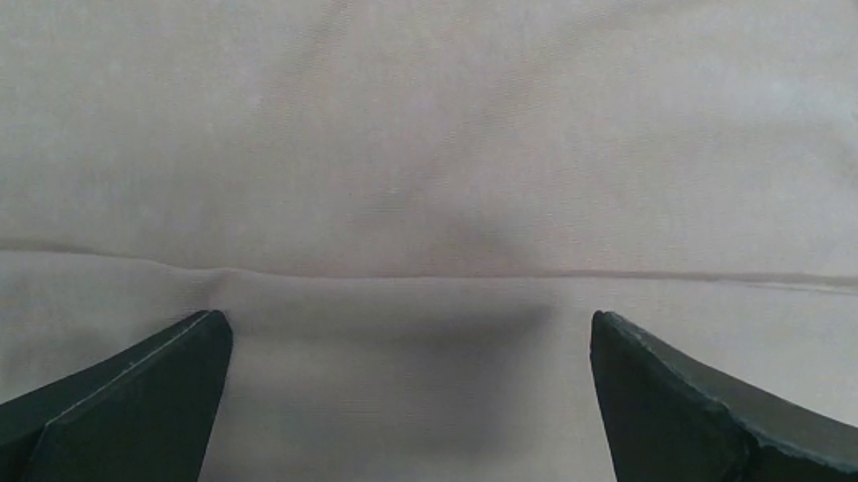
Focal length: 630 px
**Question:** What left-right shift would put the TCP in line with the cloth near <415, 102>? Tell me briefly.
**Answer:** From here, 0.002 meters right.

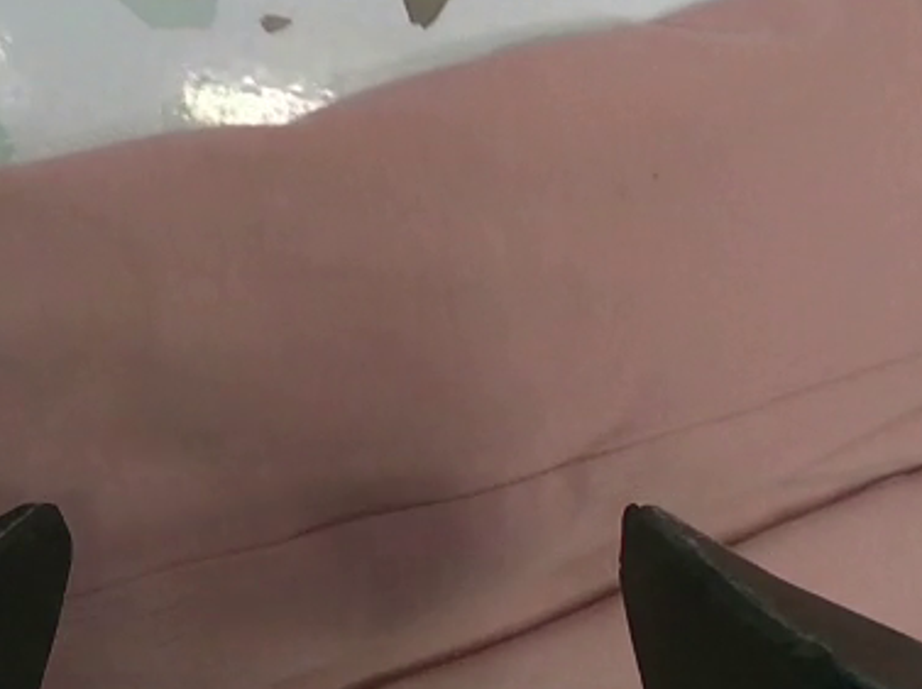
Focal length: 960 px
**Question:** What left-right shift would put the TCP in line with the pink cloth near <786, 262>? Tell me briefly.
**Answer:** From here, 0.092 meters right.

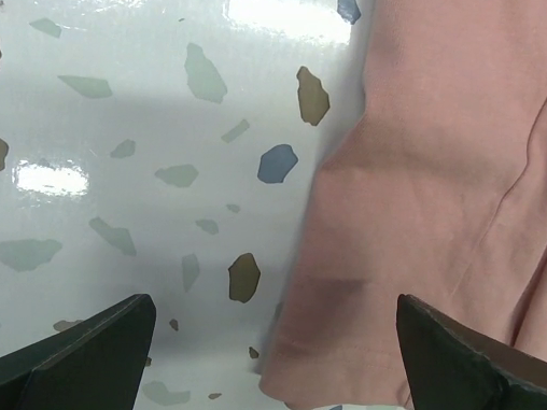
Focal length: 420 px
**Question:** What left-right shift would put the TCP in line with the pink cloth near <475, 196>? Tell me briefly.
**Answer:** From here, 0.080 meters right.

